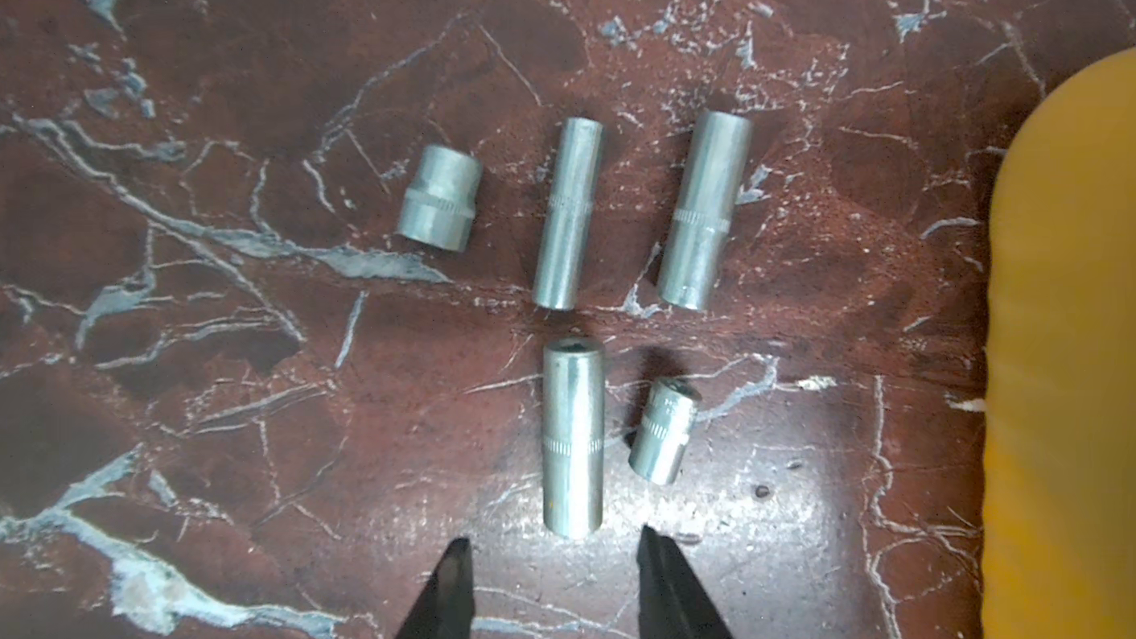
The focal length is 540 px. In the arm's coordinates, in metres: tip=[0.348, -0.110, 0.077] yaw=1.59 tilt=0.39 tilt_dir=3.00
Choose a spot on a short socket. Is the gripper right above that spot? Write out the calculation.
Short socket: pixel (440, 196)
Spot straight below the gripper: (547, 441)
Gap right in the image ≈ -0.026 m
Gap up in the image ≈ 0.061 m
Image right, in the arm's axes = (cos(yaw), sin(yaw)) = (cos(1.59), sin(1.59)) = (-0.019, 1.000)
Image up, in the arm's axes = (-sin(yaw), cos(yaw)) = (-1.000, -0.019)
Move = gap right × image right + gap up × image up = -0.026 × (-0.019, 1.000) + 0.061 × (-1.000, -0.019) = (-0.061, -0.027) m
New position = tip + move = (0.348, -0.110) + (-0.061, -0.027) = (0.287, -0.137) m
Length of the move = √((-0.061)² + (-0.027)²) = 0.067 m
Lined up (within 0.02 m)? 0.067 ≥ 0.02, so no
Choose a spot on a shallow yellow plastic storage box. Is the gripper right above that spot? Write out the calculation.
Shallow yellow plastic storage box: pixel (1126, 297)
Spot straight below the gripper: (547, 441)
Gap right in the image ≈ 0.115 m
Gap up in the image ≈ 0.041 m
Image right, in the arm's axes = (cos(yaw), sin(yaw)) = (cos(1.59), sin(1.59)) = (-0.019, 1.000)
Image up, in the arm's axes = (-sin(yaw), cos(yaw)) = (-1.000, -0.019)
Move = gap right × image right + gap up × image up = 0.115 × (-0.019, 1.000) + 0.041 × (-1.000, -0.019) = (-0.043, 0.114) m
New position = tip + move = (0.348, -0.110) + (-0.043, 0.114) = (0.305, 0.004) m
Length of the move = √((-0.043)² + 0.114²) = 0.122 m
Lined up (within 0.02 m)? 0.122 ≥ 0.02, so no
